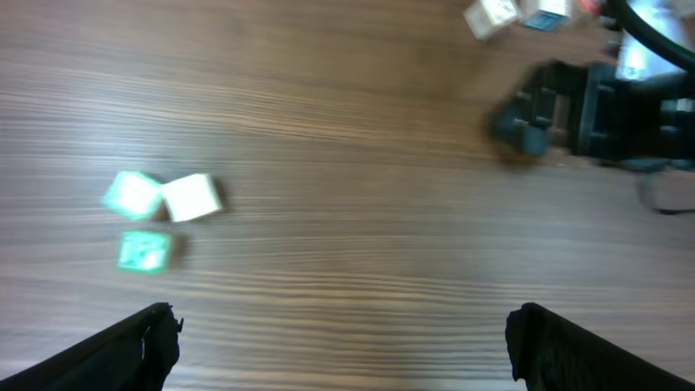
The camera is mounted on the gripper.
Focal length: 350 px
[request] Verify: the surface at (409, 272) has smaller depth from the camera than the surface at (677, 214).
[reply] Yes.
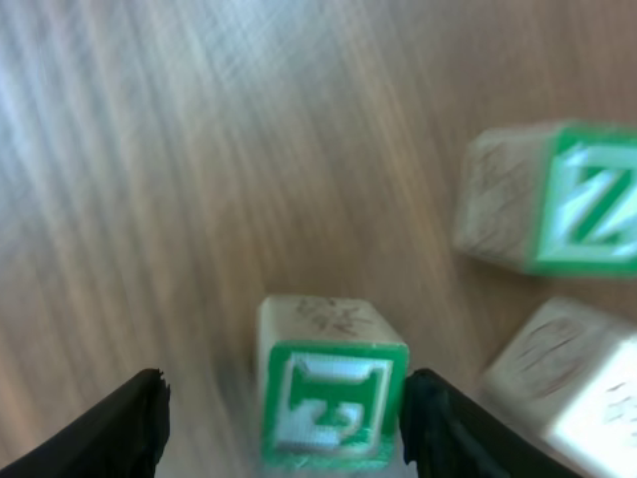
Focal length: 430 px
[request] Verify: the surface at (366, 340) has smaller depth from the camera than the surface at (126, 321).
[reply] Yes.
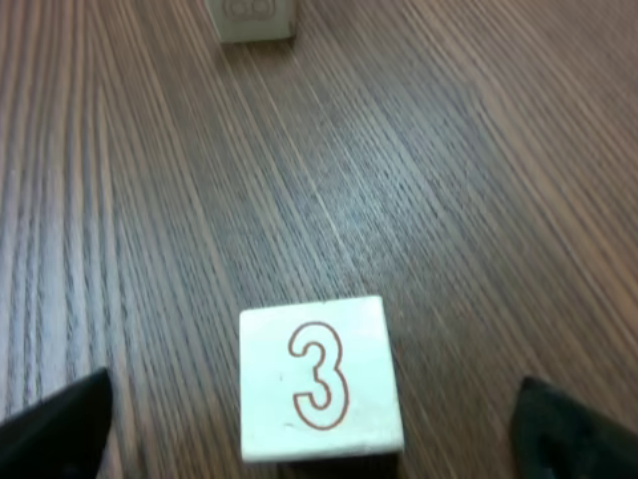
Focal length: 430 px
[request] Verify: the surface at (534, 174) has smaller depth from the camera than the surface at (598, 382).
[reply] No.
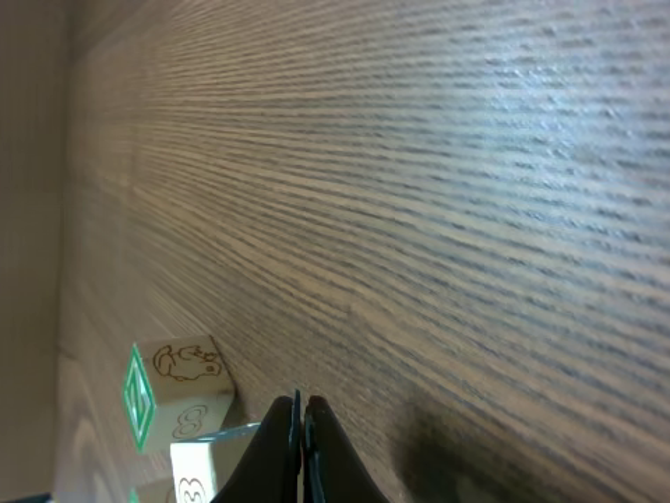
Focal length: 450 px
[request] Verify: the surface at (408, 324) has smaller depth from the camera than the surface at (646, 347).
[reply] No.
